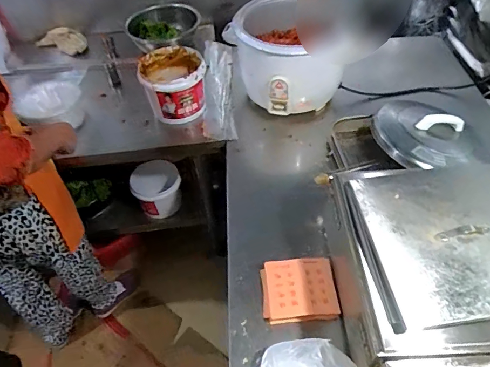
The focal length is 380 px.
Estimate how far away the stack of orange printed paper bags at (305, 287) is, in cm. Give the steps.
Endpoints: (262, 290), (336, 290)
Actual size ≈ 15.5 cm
Apparent size = 336 − 262 = 74 px
Distance from the camera = focal length × actual size ÷ apparent size = 380 × 15.5 ÷ 74 = 79.6 cm
